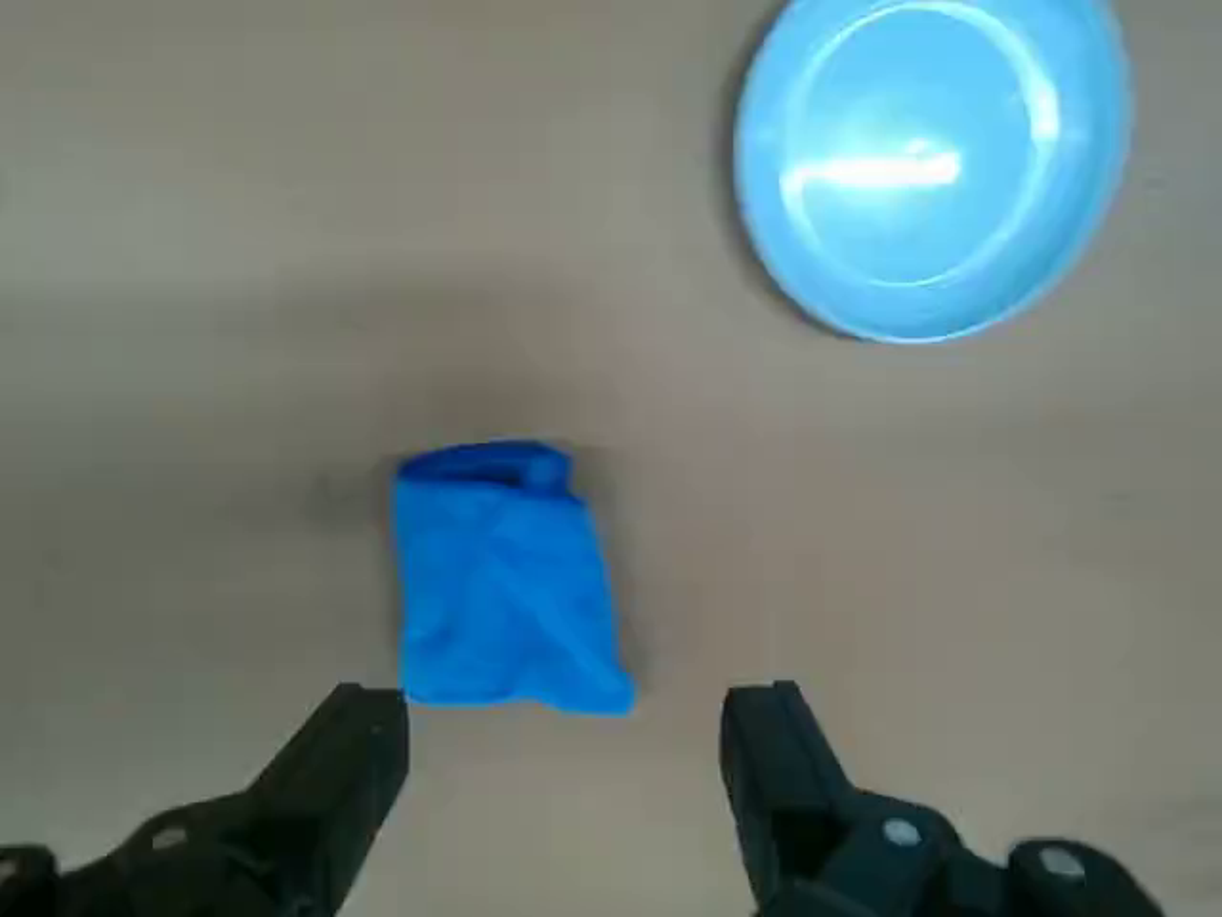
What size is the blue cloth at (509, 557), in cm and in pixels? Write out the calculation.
Actual span ≈ 16.0 cm
Edge pixels: (503, 441), (518, 700)
Span in pixels = √((518 - 503)² + (700 - 441)²) = 259 px
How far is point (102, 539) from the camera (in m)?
0.43
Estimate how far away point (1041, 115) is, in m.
0.39
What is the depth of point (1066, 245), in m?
0.39
